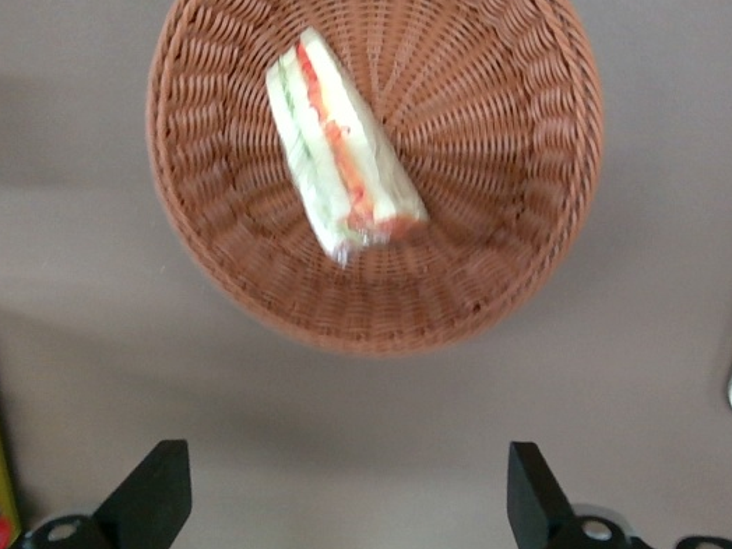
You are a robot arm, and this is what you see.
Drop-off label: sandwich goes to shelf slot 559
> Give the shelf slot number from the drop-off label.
Slot 559
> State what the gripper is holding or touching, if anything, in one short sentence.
The gripper is open and isn't holding anything.
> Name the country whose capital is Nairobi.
Nairobi is the capital of Kenya.
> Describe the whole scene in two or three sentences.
A round, reddish-brown wicker basket sits on a plain grey surface with a plastic-wrapped sandwich inside it. Two black gripper fingers reach in from the bottom edge of the view. Part of a yellow and red object shows at the lower left edge.
> What distance is pixel (687, 256) from the camera at?
0.399 meters.
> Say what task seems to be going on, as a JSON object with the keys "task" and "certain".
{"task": "picking up a wrapped sandwich from a basket or having just placed it there", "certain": false}
> What distance is pixel (222, 246) from the camera at?
0.401 meters.
> Distance from camera to the round reddish-brown wicker basket at pixel (502, 254) minus distance to the sandwich at pixel (341, 148): what is it?
0.080 meters.
